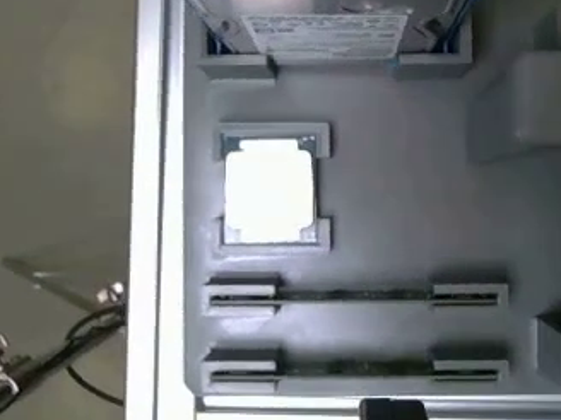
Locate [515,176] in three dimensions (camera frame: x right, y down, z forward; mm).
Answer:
(117, -16, 326)

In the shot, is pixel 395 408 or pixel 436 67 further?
pixel 436 67

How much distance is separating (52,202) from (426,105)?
1013mm

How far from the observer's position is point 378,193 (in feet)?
1.094

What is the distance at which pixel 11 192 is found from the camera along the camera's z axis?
123.4 cm

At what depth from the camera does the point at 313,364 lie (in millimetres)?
340

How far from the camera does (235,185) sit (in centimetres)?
32.8

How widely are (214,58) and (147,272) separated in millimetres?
120

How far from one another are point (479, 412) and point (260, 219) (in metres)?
0.150

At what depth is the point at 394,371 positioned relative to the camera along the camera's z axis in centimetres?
33.2

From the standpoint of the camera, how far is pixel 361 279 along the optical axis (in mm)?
336

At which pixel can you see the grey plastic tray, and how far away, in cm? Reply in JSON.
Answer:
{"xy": [375, 212], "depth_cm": 33.4}

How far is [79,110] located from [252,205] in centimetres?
97.0

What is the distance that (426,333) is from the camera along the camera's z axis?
0.332m

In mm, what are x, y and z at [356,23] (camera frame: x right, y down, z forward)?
(29, -70, 248)

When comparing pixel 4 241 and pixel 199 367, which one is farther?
pixel 4 241

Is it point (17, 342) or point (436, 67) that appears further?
point (17, 342)

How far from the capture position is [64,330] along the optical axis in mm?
1226
